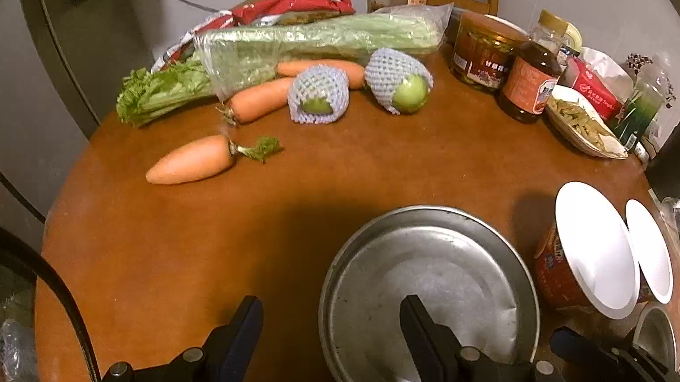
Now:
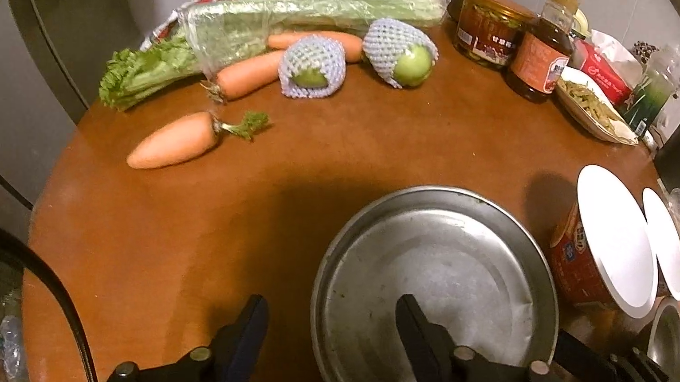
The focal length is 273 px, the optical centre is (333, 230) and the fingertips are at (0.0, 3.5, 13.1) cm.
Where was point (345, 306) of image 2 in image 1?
[348, 310]
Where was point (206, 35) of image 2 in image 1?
[220, 60]
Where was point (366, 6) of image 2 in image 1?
[368, 36]
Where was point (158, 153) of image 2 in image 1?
[177, 171]
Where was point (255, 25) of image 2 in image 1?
[266, 52]
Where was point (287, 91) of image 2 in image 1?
[296, 117]
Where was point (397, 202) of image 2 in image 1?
[393, 220]
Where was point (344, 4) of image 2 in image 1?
[348, 34]
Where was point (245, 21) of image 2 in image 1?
[256, 49]
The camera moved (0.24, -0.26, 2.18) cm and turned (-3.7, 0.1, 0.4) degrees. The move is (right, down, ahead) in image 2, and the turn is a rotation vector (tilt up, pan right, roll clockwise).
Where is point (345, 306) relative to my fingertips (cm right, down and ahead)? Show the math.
Same point in image 1: (348, 310)
Lens distortion: small
Without the rotation = (348, 310) rotated by (3.7, -0.1, -0.4) degrees = (348, 291)
Shift in y = 291 - 306 = -15 px
Pixels from centre = 291 - 230 = 61 px
Depth = (focal length * move down - pixels from centre * move ahead) / shift = (273 * (-0.26) - 61 * 2.18) / (-15) = (-70.98 - 132.98) / (-15) = -203.96 / (-15) = 13.6 cm
Right of the camera = (x - centre x) * depth / focal length = (345 - 333) * 13.6 / 273 = 0.6 cm
Down from the camera = (y - centre y) * depth / focal length = (306 - 230) * 13.6 / 273 = 3.8 cm
Offset = (right, down, depth) - fingertips = (0.6, 3.8, 13.6) - (0.0, 3.5, 13.1) = (0.6, 0.3, 0.5) cm
Between the fingers? yes
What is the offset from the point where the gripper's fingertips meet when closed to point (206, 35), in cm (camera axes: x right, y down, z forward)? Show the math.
Same point in image 1: (220, 60)
Lens distortion: too large to triangulate
Depth by eye ≈ 18.5 cm
Right of the camera ≈ -11.9 cm
Down from the camera ≈ -18.2 cm
Offset = (right, down, depth) - fingertips = (-11.9, -18.2, 18.5) - (0.0, 3.5, 13.1) = (-11.9, -21.7, 5.4) cm
Between the fingers? no
